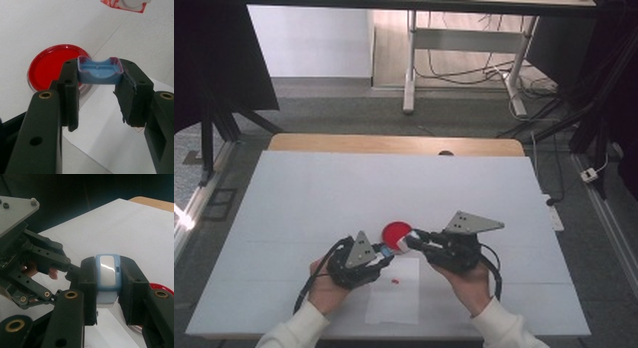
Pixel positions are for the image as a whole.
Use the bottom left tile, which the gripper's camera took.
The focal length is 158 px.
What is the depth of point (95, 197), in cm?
133.5
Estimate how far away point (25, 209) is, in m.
0.134
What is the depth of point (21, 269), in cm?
17.2
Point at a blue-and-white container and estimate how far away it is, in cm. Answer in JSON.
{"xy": [107, 272], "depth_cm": 8.8}
